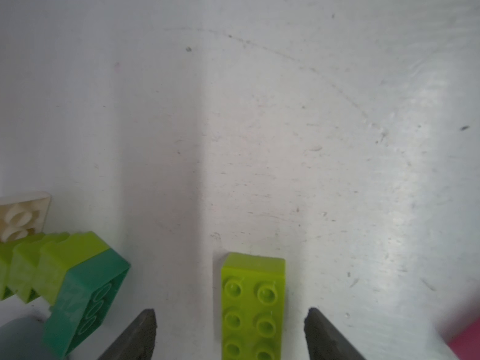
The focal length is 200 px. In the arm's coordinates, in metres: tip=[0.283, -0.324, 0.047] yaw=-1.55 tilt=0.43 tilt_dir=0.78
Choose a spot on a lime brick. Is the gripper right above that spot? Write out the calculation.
Lime brick: pixel (253, 276)
Going straight down, the gripper lands at: (225, 302)
Error right in the image ≈ 0.014 m
Error up in the image ≈ 0.016 m
Image right, in the arm's axes = (cos(yaw), sin(yaw)) = (cos(-1.55), sin(-1.55)) = (0.021, -1.000)
Image up, in the arm's axes = (-sin(yaw), cos(yaw)) = (1.000, 0.021)
Move = error right × image right + error up × image up = 0.014 × (0.021, -1.000) + 0.016 × (1.000, 0.021) = (0.016, -0.014) m
Target = tip + move = (0.283, -0.324) + (0.016, -0.014) = (0.299, -0.338) m
Length of the move = √(0.016² + (-0.014)²) = 0.021 m
Lined up (within 0.02 m)? 0.021 ≥ 0.02, so no
